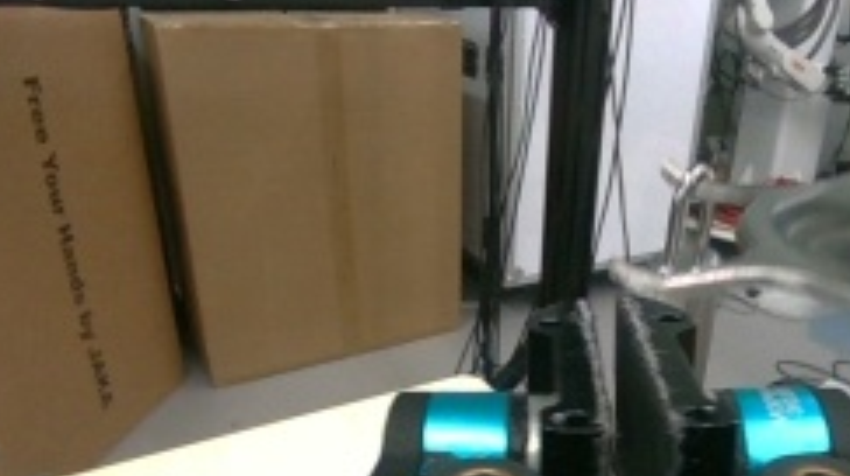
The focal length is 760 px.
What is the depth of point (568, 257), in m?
1.586
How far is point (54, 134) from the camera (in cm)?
142.7
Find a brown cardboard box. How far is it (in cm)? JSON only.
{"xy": [309, 99], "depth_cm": 180.6}
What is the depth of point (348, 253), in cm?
202.3
